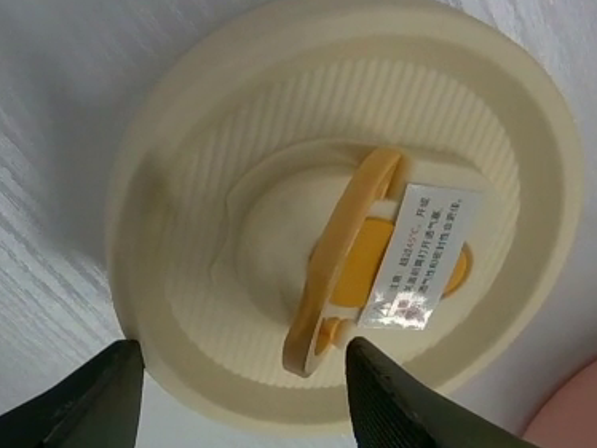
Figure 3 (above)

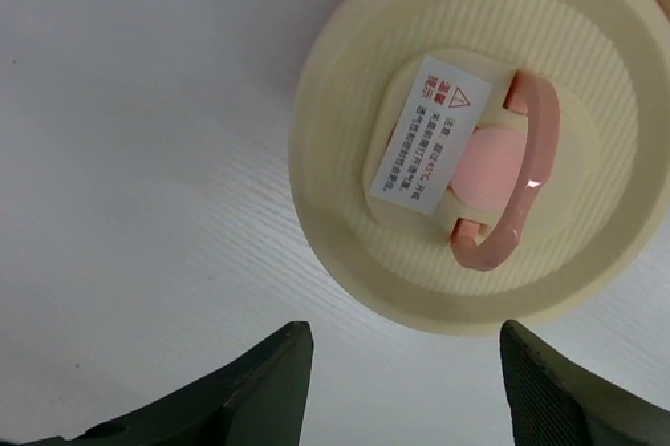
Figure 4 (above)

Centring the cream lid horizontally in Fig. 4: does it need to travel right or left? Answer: left
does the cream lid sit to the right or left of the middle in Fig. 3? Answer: left
